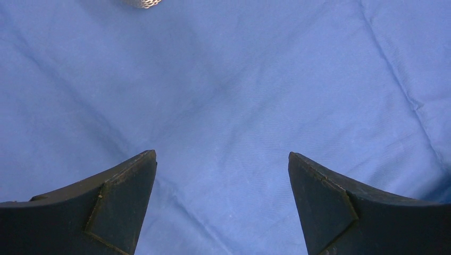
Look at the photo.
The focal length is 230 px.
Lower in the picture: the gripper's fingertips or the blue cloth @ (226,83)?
The gripper's fingertips
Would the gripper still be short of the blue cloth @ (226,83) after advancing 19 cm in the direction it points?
No
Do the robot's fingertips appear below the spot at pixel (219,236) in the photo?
No
